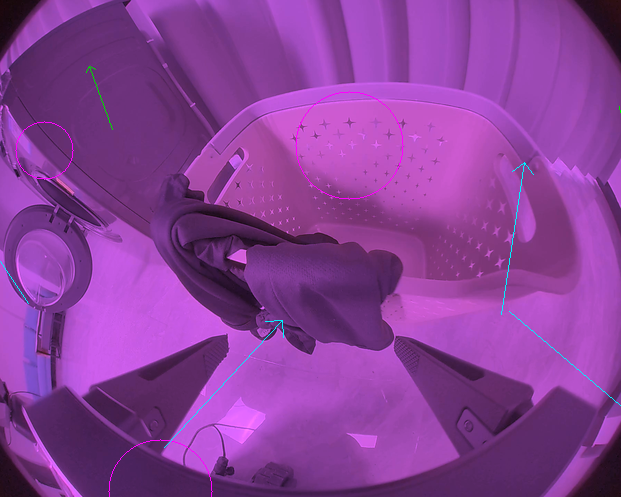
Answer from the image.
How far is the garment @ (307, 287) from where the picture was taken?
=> 120 mm
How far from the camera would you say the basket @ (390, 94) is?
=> 188 mm
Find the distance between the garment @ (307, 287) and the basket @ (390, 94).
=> 273 mm
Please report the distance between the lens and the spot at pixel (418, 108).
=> 185 mm
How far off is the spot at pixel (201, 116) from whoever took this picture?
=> 435 mm
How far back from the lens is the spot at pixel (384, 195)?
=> 355 mm
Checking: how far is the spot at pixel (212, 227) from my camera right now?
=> 143 mm
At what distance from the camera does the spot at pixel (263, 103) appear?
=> 239 mm
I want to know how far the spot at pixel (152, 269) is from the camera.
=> 674 mm
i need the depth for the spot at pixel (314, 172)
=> 365 mm
